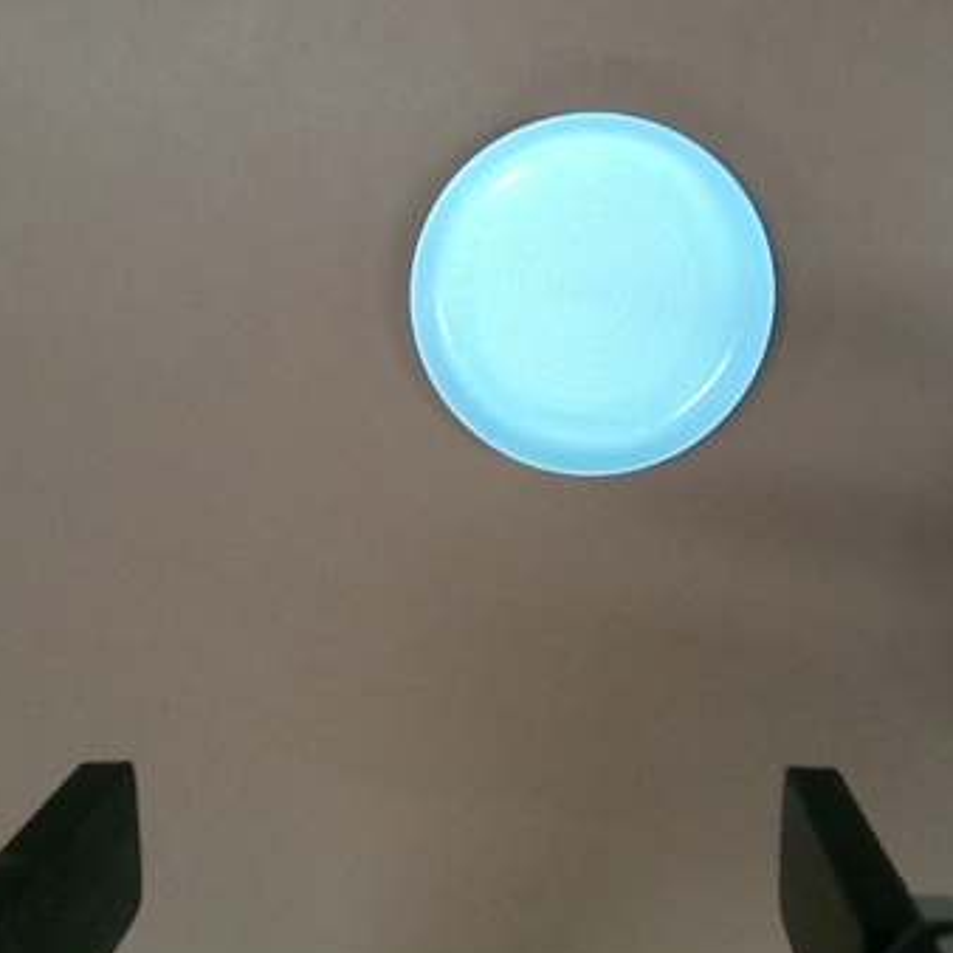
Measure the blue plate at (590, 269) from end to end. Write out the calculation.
Physical size ≈ 18.5 cm
Edges: (465, 422), (720, 167)
Apparent size = sqrt((720 - 465)^2 + (422 - 167)^2) = 361 px
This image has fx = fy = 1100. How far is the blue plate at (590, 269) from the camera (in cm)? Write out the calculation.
Distance = focal length * physical size / apparent size = 1100 * 18.5 / 361 = 56.4 cm
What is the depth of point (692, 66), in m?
0.552
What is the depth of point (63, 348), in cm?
59.6
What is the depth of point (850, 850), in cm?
12.6
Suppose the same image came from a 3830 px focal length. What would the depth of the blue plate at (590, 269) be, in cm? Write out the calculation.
Distance = focal length * physical size / apparent size = 3830 * 18.5 / 361 = 196.3 cm
